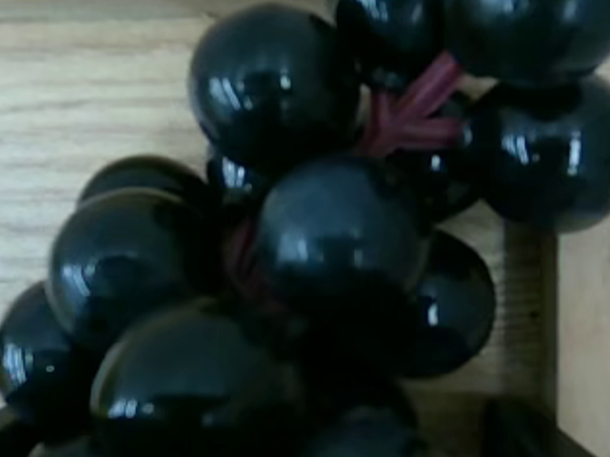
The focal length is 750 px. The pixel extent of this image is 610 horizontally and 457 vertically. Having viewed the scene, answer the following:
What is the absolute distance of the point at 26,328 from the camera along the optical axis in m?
0.094

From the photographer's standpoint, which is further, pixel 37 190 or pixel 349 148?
pixel 37 190

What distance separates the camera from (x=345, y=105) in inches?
3.48

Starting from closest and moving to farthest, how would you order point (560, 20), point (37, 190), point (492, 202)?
point (560, 20) < point (492, 202) < point (37, 190)

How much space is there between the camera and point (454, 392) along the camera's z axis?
12.2 cm

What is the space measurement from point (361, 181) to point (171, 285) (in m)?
0.024

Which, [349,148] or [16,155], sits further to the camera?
[16,155]

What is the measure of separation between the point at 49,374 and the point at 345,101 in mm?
48

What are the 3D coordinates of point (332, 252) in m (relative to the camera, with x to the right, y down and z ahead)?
(0.003, 0.003, 0.080)

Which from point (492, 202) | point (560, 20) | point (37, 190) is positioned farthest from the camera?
point (37, 190)

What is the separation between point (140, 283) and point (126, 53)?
0.176 feet

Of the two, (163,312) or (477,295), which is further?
(477,295)

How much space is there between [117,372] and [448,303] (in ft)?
0.141

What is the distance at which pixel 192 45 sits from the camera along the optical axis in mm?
123

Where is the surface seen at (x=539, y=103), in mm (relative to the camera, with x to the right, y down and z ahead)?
(27, -14, 85)

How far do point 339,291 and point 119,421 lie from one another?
0.026 metres

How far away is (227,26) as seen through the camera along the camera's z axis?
8.7 cm

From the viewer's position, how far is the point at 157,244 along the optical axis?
86 millimetres

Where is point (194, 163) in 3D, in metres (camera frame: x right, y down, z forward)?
(-0.018, -0.011, 0.124)

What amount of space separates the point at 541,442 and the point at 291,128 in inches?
2.03

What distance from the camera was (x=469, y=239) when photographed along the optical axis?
0.119 m

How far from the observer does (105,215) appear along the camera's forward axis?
87mm

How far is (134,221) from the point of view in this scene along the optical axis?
8.7 centimetres
